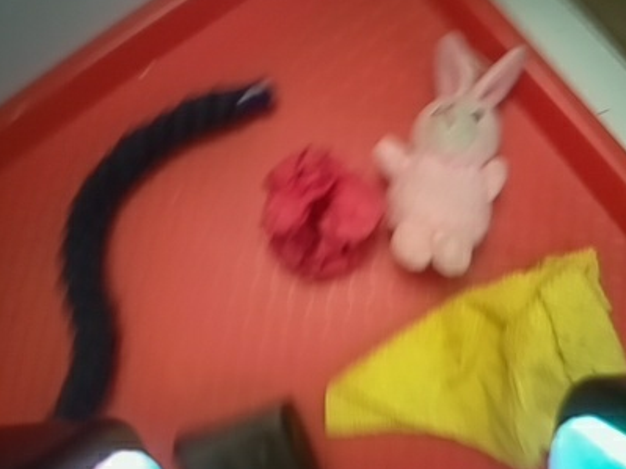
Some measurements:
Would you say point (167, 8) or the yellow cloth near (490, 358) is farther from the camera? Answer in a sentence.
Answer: Looking at point (167, 8) and the yellow cloth near (490, 358), the one further back is point (167, 8).
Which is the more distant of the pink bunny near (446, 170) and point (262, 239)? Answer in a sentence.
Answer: Seen from the camera, of the pink bunny near (446, 170) and point (262, 239) the further one is point (262, 239).
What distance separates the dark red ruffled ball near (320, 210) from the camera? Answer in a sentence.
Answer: Measured from the camera, the dark red ruffled ball near (320, 210) is 18.9 cm away.
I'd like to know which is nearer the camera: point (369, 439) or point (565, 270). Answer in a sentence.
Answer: Looking at point (369, 439) and point (565, 270), the camera sits closer to point (565, 270).
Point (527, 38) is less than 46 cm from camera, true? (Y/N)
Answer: Y.
